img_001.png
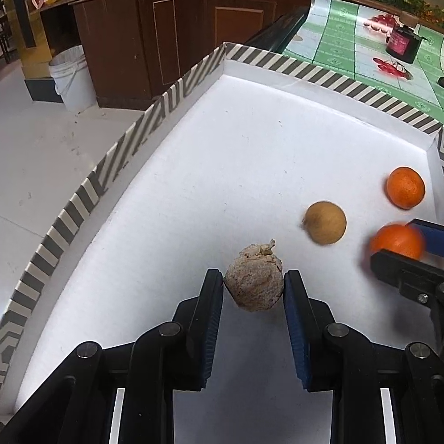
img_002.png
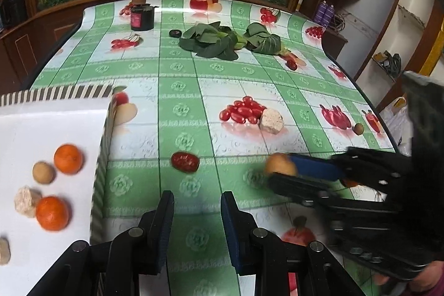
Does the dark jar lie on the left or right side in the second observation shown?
Left.
